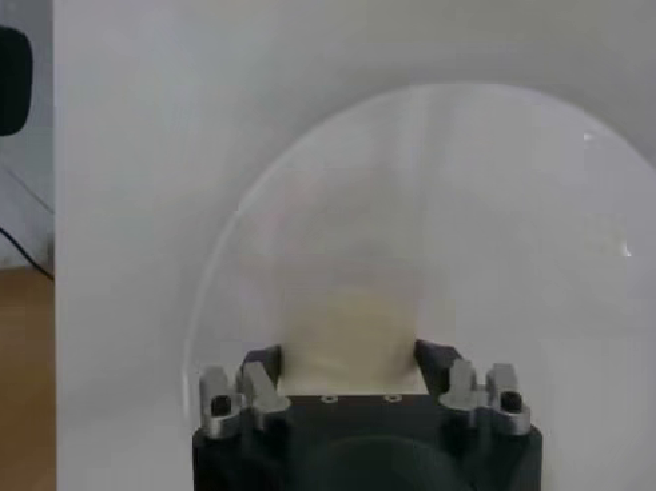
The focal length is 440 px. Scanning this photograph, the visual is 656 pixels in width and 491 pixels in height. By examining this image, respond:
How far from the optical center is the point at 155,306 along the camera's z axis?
0.24 metres

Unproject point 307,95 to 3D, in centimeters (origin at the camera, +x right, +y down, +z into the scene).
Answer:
(-1.2, -8.6, 25.4)

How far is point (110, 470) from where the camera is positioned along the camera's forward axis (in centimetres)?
23.1

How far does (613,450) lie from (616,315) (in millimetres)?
84

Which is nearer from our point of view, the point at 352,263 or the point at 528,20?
the point at 352,263

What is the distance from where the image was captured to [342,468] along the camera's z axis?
128mm

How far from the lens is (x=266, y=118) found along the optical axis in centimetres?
25.0

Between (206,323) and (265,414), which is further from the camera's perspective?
(206,323)

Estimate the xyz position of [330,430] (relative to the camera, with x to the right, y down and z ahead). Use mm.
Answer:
(1, 63, 148)

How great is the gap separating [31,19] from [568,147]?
0.83 meters

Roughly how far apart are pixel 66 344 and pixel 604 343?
1.023 ft

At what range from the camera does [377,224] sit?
248 mm

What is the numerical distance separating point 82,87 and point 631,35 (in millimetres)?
339

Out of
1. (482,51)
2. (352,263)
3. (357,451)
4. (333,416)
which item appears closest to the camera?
(357,451)

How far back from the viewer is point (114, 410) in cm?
23.2

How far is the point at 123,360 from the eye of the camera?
0.23 metres

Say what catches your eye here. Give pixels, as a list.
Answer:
- pale dough [352, 344]

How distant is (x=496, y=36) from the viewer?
273mm
